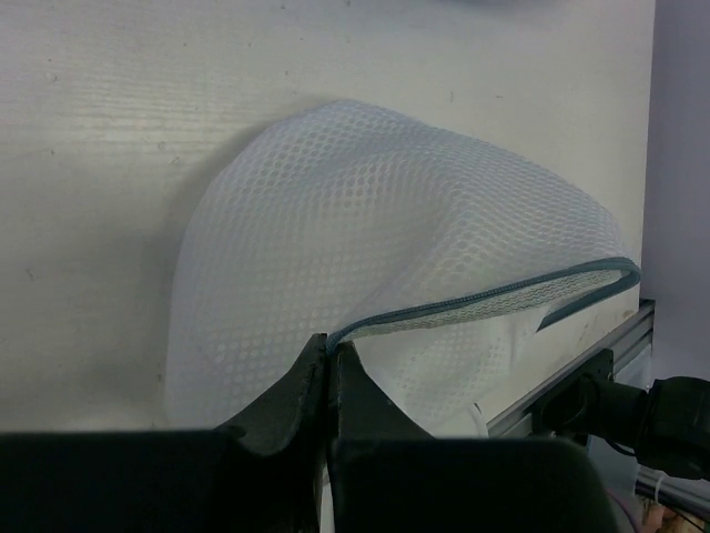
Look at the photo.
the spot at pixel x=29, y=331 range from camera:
15.3 centimeters.
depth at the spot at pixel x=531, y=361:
42.5 centimeters.
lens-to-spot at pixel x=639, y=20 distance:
54.0 centimeters.
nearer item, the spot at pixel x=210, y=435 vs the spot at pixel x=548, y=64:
The spot at pixel x=210, y=435.
